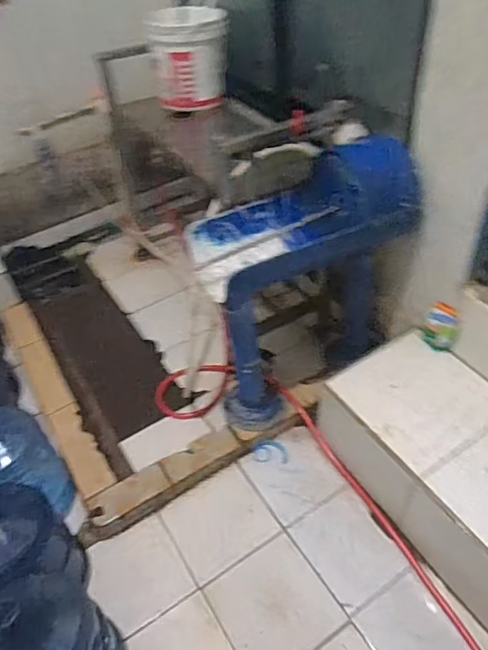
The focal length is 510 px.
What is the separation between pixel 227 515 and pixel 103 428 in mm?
541

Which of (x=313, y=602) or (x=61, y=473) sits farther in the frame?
(x=61, y=473)

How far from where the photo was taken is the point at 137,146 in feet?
7.742

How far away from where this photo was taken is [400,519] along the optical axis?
1487 millimetres

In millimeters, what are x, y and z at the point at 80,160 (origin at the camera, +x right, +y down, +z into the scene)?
(-801, -805, 2519)

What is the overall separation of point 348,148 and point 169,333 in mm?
1058

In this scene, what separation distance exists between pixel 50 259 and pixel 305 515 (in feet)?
6.018

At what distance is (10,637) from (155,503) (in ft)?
1.777

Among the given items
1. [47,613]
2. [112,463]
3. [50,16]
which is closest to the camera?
[47,613]

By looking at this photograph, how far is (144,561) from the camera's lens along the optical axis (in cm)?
151.0

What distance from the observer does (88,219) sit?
2657 millimetres

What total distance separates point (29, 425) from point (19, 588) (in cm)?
47.5

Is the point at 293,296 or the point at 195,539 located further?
the point at 293,296

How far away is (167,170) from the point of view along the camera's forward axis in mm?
2411

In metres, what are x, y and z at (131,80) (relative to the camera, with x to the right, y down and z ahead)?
(-0.447, -0.974, 2.047)

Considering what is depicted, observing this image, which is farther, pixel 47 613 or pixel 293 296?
pixel 293 296

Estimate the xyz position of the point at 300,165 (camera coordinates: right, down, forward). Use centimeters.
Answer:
(16.8, -47.2, 152.1)

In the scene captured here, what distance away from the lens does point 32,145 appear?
241.5cm

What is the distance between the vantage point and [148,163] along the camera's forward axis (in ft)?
7.852

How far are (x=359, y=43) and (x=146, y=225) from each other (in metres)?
1.354

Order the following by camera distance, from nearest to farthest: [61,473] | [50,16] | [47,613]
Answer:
[47,613], [61,473], [50,16]

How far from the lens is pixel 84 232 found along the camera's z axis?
2.701m

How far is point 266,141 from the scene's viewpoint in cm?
144.6
